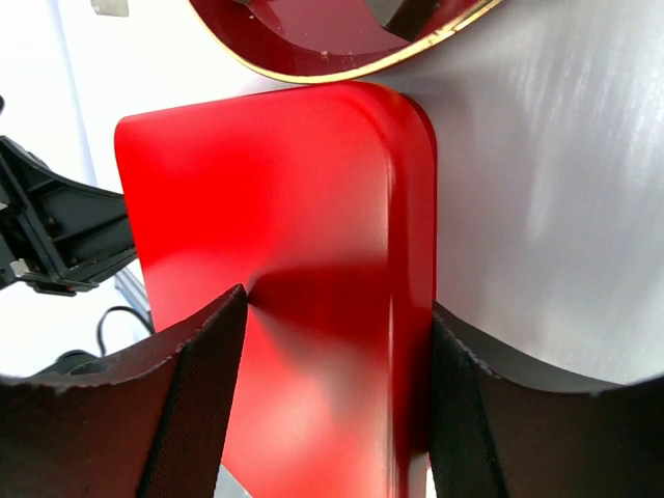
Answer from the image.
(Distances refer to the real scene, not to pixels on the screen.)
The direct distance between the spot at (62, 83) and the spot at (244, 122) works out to 0.595 m.
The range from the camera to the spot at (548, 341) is 0.135 m.
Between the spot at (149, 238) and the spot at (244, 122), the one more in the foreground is the spot at (244, 122).
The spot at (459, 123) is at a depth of 0.139 m.
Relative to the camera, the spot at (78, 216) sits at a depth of 0.256 m.
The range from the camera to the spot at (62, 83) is 0.572 m.
